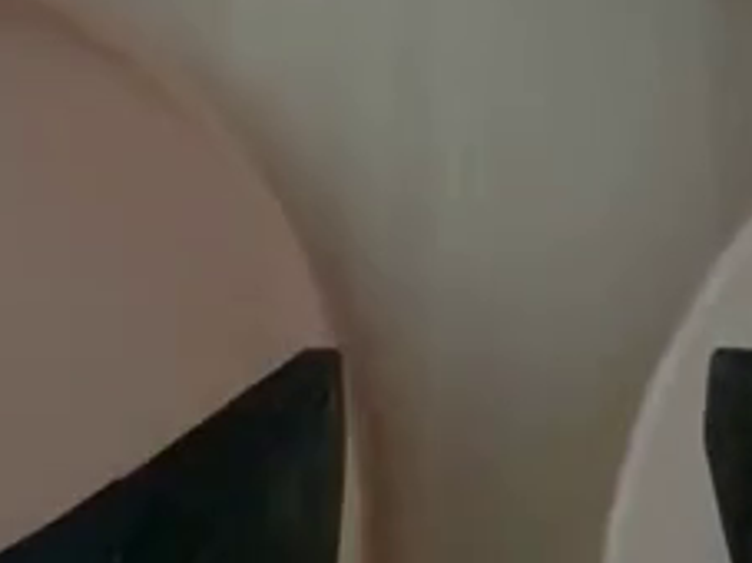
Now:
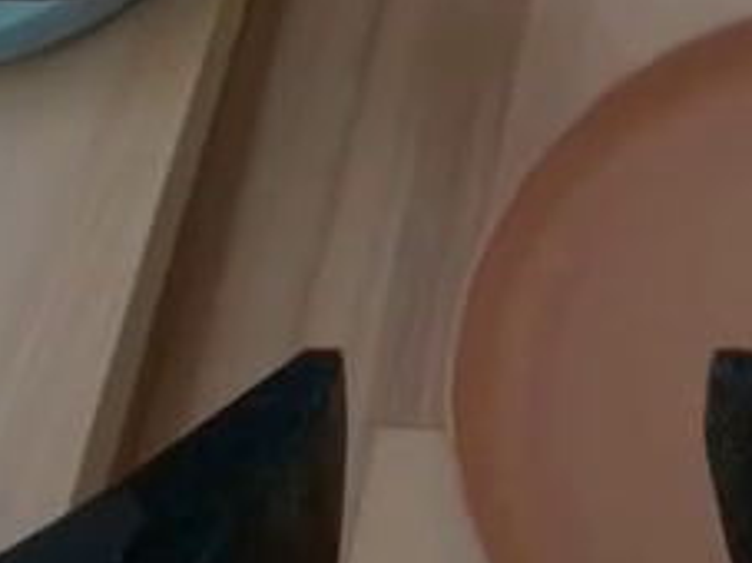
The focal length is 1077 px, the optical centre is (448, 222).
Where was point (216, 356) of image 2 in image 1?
out of view
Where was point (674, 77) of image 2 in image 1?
out of view
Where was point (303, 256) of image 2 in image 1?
out of view
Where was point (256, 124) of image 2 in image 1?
out of view
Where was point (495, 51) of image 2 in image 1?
out of view
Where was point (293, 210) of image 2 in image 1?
out of view
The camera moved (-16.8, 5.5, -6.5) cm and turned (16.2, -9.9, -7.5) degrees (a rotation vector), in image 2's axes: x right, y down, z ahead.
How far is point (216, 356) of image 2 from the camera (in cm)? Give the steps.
Same point in image 1: out of view, so can't triangulate
Depth ≈ 29.7 cm
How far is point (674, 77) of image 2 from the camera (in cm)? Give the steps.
Same point in image 1: out of view, so can't triangulate
Depth ≈ 28.5 cm
